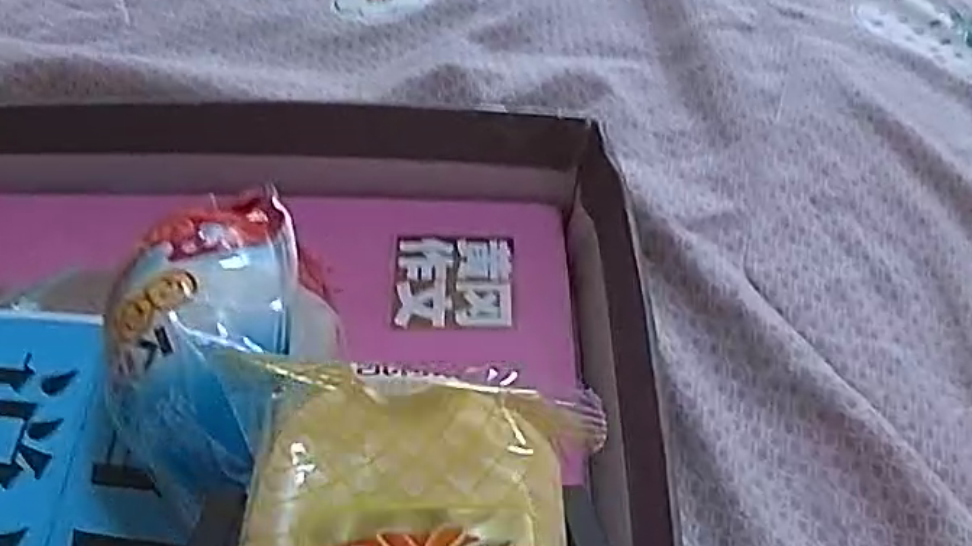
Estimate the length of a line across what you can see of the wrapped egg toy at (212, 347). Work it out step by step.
Real size ~ 4.7 cm
Opposite edges: (109, 400), (324, 292)
Size in pixels = sqrt((324 - 109)**2 + (400 - 292)**2) = 241 px
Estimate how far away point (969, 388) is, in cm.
20.2
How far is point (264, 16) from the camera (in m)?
0.315
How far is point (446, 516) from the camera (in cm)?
9.9
